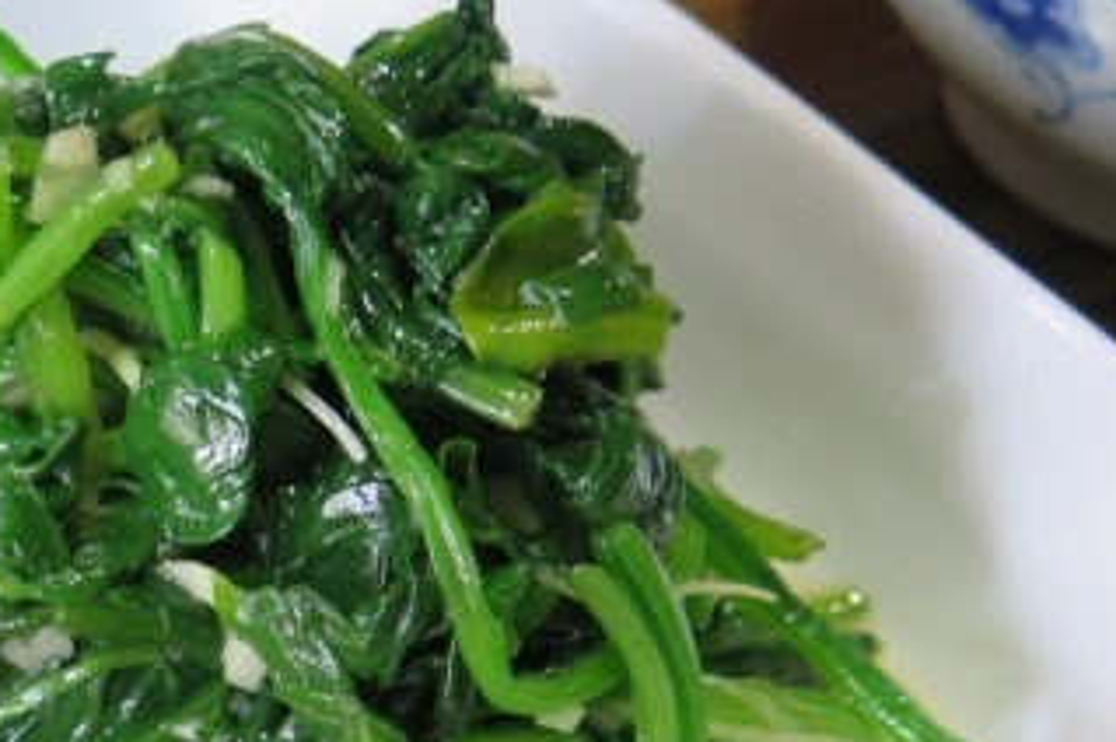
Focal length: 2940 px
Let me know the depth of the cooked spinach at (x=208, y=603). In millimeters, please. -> Looks like 283mm.
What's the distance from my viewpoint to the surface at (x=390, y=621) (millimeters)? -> Estimated at 278mm.
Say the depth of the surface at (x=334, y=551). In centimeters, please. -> Maybe 28.0cm.
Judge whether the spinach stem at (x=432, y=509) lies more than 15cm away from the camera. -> Yes.
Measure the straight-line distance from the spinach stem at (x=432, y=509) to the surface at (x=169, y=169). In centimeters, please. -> About 4.2cm, straight-line.
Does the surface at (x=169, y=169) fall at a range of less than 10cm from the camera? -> No.
